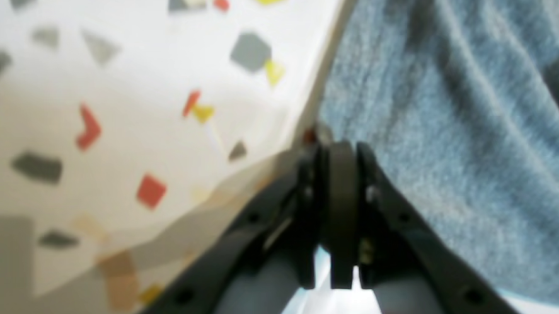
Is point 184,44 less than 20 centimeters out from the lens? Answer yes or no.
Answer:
Yes.
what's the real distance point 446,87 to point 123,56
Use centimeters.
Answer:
Approx. 11.4 centimeters.
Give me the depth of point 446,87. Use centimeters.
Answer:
Approx. 13.3 centimeters.
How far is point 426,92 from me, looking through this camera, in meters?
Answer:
Approx. 0.131 meters.
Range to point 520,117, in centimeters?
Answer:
Approx. 14.7 centimeters.
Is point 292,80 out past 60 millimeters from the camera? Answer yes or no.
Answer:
Yes.
